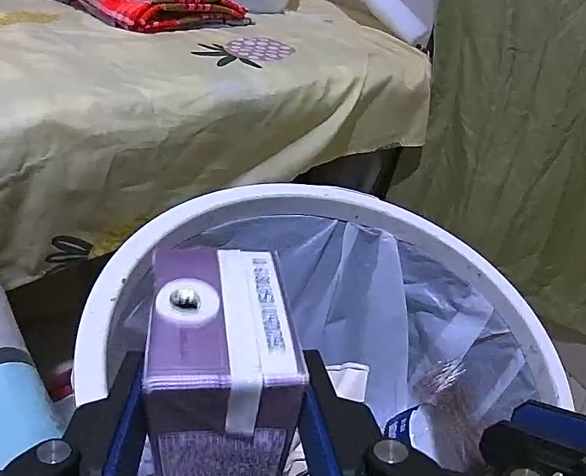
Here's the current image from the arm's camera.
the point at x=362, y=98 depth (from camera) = 75 cm
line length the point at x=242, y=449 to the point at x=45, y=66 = 57 cm
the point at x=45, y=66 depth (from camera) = 50 cm
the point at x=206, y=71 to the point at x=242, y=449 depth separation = 48 cm
